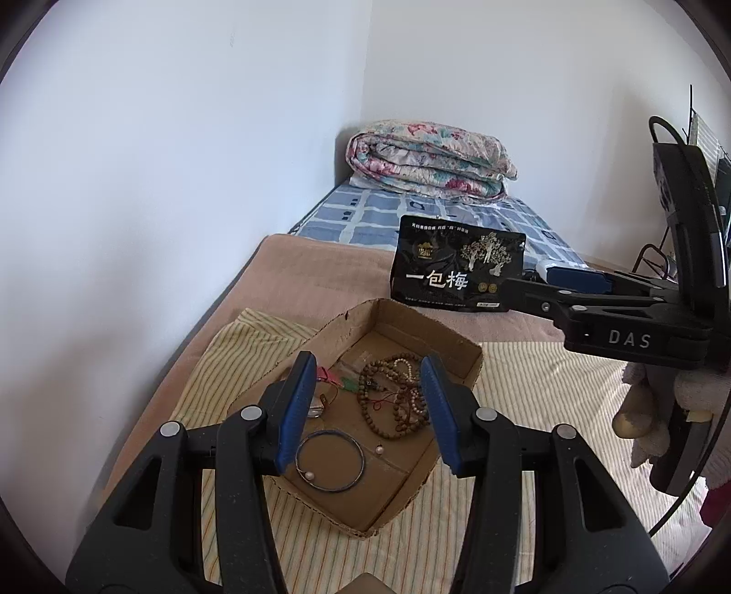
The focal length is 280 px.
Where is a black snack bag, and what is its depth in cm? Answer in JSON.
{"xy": [457, 265], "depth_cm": 46.0}
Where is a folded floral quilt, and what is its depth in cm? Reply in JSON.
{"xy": [430, 158], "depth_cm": 106.2}
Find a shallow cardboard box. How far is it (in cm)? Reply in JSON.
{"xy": [439, 338], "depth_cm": 35.2}
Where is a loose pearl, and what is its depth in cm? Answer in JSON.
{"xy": [378, 451], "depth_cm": 25.4}
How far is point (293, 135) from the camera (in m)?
0.624
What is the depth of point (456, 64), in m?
1.138
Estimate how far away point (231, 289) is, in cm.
45.9
